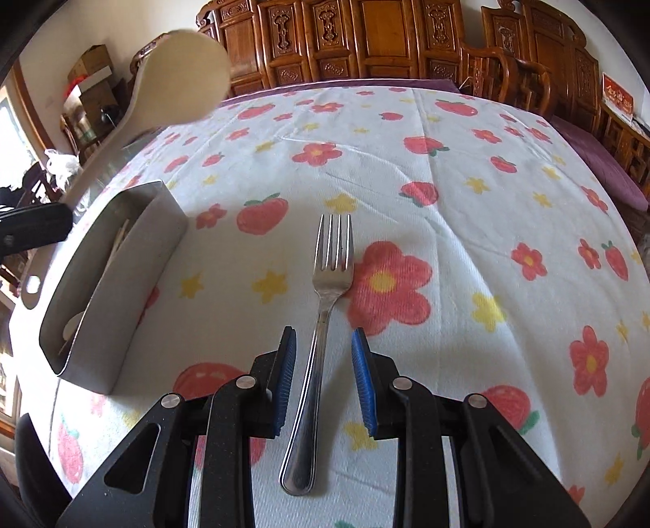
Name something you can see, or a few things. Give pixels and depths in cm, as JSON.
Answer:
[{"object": "metal tray", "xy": [134, 260], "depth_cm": 16.6}, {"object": "flowered tablecloth", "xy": [467, 211], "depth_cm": 18.2}, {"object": "steel fork", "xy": [321, 309], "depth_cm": 15.5}]

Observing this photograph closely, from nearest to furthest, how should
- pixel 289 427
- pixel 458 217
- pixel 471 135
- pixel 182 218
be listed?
1. pixel 289 427
2. pixel 458 217
3. pixel 182 218
4. pixel 471 135

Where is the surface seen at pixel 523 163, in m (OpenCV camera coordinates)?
(0.250, -0.139, 0.214)

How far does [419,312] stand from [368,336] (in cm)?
3.5

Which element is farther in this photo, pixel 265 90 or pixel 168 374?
pixel 265 90

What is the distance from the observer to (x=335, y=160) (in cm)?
24.8

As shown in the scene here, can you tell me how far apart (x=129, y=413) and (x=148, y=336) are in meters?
0.068

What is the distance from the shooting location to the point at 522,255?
0.492ft

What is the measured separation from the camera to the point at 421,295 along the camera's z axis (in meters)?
0.150

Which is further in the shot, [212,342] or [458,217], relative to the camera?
[458,217]

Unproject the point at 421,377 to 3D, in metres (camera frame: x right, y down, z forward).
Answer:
(0.054, 0.057, 0.122)

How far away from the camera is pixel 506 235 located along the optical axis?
162 millimetres

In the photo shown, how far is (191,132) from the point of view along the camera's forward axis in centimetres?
44.0

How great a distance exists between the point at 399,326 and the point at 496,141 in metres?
0.303

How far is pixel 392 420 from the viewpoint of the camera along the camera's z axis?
6.6cm

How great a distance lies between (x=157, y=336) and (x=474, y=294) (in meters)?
0.235

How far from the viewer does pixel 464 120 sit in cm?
28.5

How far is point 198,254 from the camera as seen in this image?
20.4 cm
